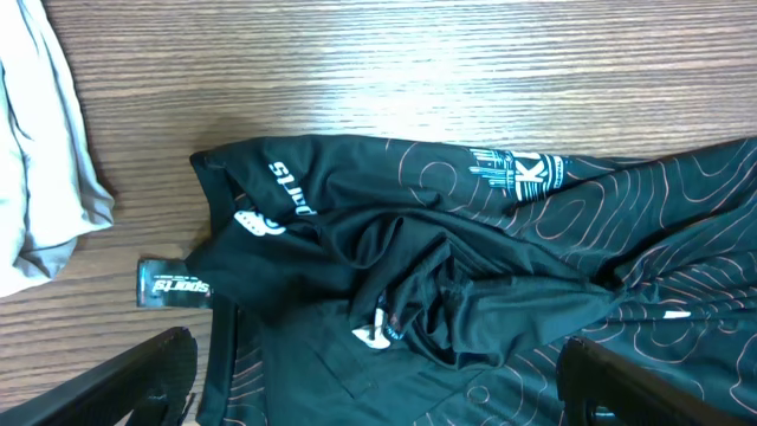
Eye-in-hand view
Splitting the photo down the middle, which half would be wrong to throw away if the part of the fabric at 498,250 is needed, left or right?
right
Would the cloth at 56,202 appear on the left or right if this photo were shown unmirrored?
left
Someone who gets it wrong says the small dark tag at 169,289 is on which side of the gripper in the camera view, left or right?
right
